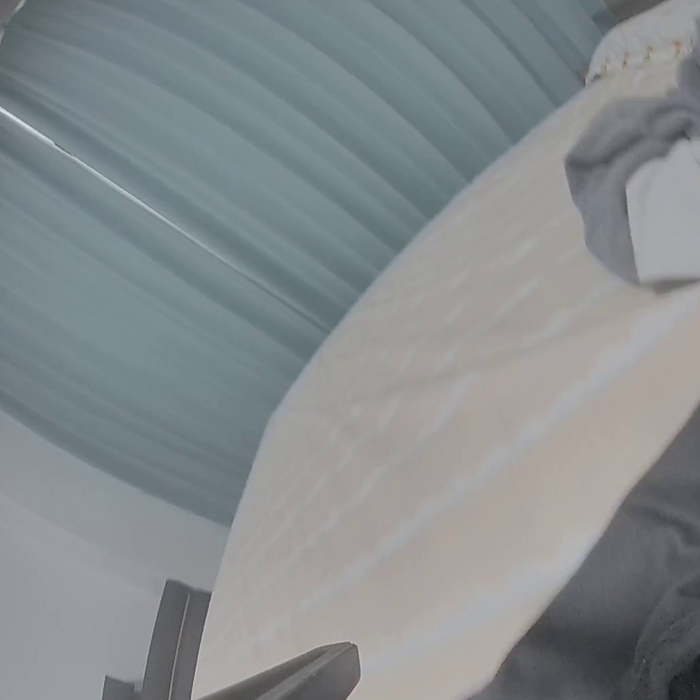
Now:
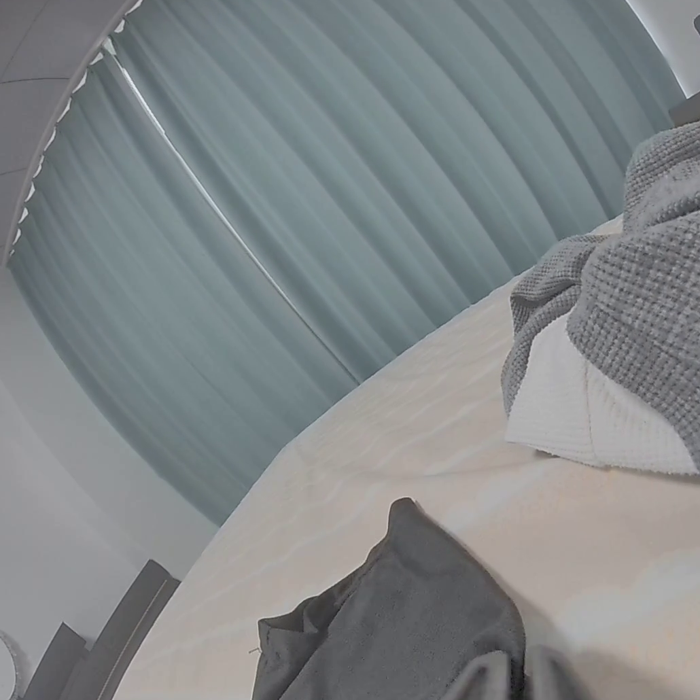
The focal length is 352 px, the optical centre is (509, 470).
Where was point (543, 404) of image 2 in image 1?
[683, 234]
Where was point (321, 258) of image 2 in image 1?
[259, 213]
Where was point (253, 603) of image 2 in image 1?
[343, 553]
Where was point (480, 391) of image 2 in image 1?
[532, 269]
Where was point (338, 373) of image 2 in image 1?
[305, 329]
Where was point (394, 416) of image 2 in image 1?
[418, 328]
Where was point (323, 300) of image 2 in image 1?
[273, 255]
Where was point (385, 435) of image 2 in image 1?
[420, 346]
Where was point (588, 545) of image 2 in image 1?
out of view
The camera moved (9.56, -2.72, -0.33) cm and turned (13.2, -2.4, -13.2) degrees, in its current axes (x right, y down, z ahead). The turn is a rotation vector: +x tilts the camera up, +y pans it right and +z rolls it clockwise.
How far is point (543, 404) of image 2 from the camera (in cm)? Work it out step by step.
In image 1: (683, 234)
Lens distortion: too large to triangulate
Depth ≈ 16.1 cm
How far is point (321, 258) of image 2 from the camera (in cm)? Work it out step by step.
In image 1: (259, 213)
Lens distortion: too large to triangulate
Depth ≈ 115.6 cm
